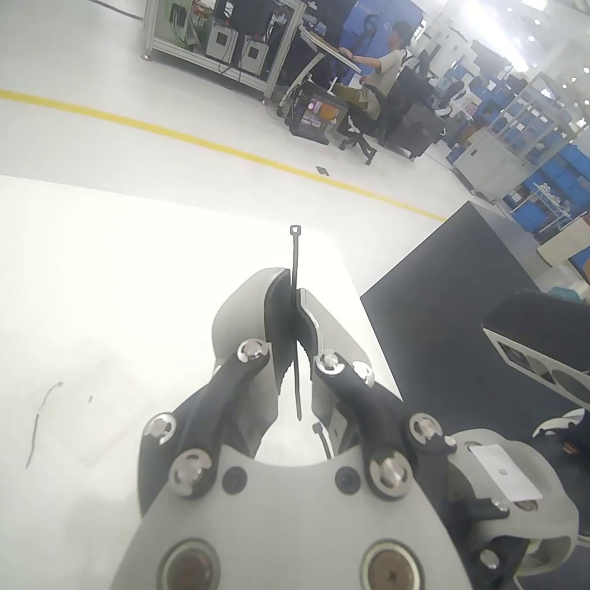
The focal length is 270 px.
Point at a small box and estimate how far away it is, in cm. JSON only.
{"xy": [220, 37], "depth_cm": 227.0}
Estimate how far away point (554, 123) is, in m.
3.895
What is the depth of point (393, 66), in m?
2.794
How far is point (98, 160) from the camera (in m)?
1.357
